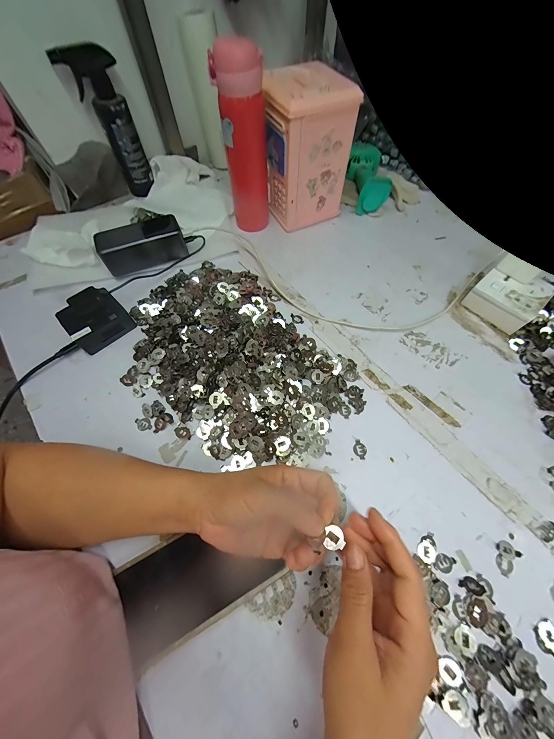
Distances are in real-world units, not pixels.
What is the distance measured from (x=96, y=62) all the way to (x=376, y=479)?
75.9 centimetres

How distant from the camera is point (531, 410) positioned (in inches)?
13.51

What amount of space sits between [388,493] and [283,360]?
0.662 ft

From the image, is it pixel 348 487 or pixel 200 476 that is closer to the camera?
pixel 200 476

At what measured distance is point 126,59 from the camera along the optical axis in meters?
0.46

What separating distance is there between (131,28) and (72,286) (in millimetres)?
405

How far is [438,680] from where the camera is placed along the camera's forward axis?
0.23 m

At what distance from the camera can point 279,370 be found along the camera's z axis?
0.34 metres

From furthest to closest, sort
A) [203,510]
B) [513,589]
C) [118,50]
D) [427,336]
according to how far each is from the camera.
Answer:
1. [118,50]
2. [427,336]
3. [513,589]
4. [203,510]

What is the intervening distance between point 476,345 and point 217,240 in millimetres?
462

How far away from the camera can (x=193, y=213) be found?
497 millimetres

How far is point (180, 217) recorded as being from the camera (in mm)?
468

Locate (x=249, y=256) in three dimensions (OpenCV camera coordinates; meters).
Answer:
(-0.051, -0.208, 0.481)

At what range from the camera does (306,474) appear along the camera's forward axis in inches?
9.56

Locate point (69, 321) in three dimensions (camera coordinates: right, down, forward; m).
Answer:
(-0.291, -0.068, 0.367)

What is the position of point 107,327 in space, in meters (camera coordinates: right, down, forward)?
(-0.237, -0.059, 0.365)

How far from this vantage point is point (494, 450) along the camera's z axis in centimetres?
32.0

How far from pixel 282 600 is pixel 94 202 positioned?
74.6 centimetres

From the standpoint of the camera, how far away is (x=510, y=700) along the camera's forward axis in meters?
0.22

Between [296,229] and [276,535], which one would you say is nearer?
[276,535]

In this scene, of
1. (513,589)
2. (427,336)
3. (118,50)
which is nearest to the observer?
(513,589)

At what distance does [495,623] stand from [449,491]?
0.11m
